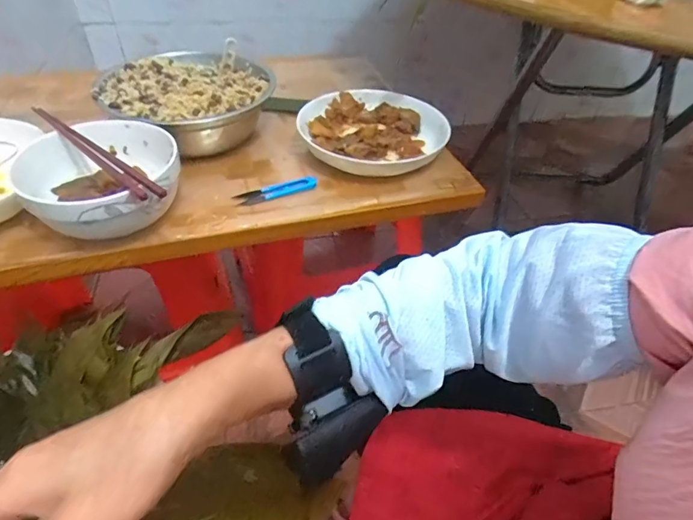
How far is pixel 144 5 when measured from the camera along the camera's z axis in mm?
1465

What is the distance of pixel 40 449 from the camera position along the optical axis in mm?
208

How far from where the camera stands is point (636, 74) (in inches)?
44.26

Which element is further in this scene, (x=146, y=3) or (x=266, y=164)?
(x=146, y=3)

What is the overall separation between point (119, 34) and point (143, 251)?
4.438ft

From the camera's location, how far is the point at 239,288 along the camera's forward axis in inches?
38.63

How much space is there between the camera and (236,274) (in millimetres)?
961

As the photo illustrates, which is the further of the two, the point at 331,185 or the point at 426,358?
the point at 331,185

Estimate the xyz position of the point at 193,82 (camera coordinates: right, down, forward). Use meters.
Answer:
(-0.197, -0.228, 0.573)

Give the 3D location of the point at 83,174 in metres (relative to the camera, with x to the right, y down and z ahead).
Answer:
(-0.302, -0.099, 0.513)

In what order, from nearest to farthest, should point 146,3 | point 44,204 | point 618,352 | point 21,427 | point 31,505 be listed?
point 31,505 → point 618,352 → point 44,204 → point 21,427 → point 146,3

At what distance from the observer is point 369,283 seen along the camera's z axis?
0.291 meters

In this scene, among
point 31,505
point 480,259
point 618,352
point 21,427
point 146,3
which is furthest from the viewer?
point 146,3

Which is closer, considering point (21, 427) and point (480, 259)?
point (480, 259)

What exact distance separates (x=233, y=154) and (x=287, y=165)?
75 millimetres

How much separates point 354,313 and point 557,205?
4.503ft

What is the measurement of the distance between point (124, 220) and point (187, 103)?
18.4 cm

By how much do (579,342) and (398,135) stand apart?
43.5cm

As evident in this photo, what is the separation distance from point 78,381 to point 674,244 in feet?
1.919

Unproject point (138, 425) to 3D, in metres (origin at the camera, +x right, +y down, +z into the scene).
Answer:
(-0.099, 0.079, 0.213)

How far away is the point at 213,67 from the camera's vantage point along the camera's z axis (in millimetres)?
679

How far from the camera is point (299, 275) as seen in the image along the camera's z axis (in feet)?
3.175

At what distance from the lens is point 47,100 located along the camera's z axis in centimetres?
71.7
